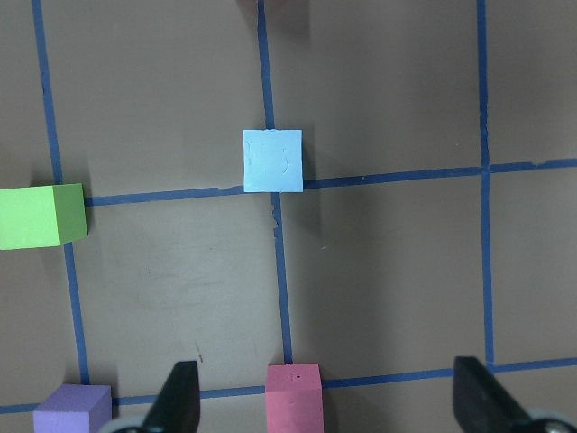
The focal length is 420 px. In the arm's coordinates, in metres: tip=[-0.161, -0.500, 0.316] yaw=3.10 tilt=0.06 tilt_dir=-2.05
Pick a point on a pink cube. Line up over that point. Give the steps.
Pink cube: at (294, 397)
Going straight down, the gripper lands at: (296, 252)
Offset right in the image ≈ -0.008 m
Offset up in the image ≈ -0.145 m
Image right, in the arm's axes = (cos(yaw), sin(yaw)) = (cos(3.10), sin(3.10)) = (-0.999, 0.042)
Image up, in the arm's axes = (-sin(yaw), cos(yaw)) = (-0.042, -0.999)
Move = offset right · image right + offset up · image up = -0.008 · (-0.999, 0.042) + (-0.145) · (-0.042, -0.999) = (0.014, 0.145) m
New position = tip + move = (-0.161, -0.500) + (0.014, 0.145) = (-0.147, -0.355) m
Distance to move = √(0.014² + 0.145²) = 0.146 m
Already lined up (within 0.02 m)? 0.146 ≥ 0.02, so no
